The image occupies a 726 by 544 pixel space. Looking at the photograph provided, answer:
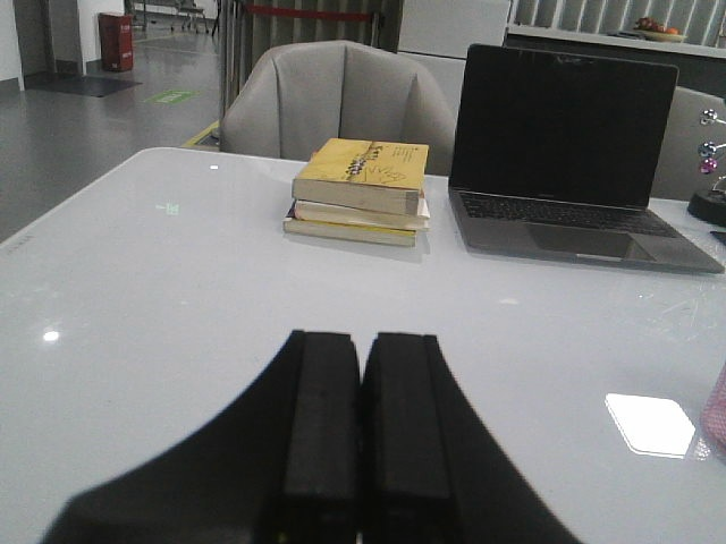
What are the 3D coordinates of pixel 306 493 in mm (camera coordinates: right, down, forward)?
(-7, 31, 70)

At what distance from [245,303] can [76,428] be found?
17.8 centimetres

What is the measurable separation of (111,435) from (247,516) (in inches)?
12.71

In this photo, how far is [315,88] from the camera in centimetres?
114.9

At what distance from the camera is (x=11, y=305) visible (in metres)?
0.454

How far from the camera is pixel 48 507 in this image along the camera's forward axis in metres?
0.290

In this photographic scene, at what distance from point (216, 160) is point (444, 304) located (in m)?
0.502

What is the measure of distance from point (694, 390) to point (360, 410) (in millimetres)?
447

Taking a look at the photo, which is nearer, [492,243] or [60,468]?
[60,468]

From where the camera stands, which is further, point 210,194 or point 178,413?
point 210,194

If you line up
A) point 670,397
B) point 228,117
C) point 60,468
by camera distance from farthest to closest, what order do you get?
1. point 228,117
2. point 670,397
3. point 60,468

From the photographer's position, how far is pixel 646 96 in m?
0.792

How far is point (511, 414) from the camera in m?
0.394

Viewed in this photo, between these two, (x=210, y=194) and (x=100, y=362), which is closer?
(x=100, y=362)

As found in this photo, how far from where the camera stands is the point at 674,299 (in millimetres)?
587

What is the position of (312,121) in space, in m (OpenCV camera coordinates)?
(-0.107, -0.260, 1.158)

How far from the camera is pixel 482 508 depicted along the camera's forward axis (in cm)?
6.8

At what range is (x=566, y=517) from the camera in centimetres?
31.8

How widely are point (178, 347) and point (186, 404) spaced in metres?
0.066

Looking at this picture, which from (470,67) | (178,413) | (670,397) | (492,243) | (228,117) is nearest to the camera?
(178,413)

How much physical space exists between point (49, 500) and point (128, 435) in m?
0.055

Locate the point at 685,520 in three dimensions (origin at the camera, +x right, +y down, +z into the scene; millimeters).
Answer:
(187, 159, 324)

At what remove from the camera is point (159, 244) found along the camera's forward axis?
58.5 centimetres
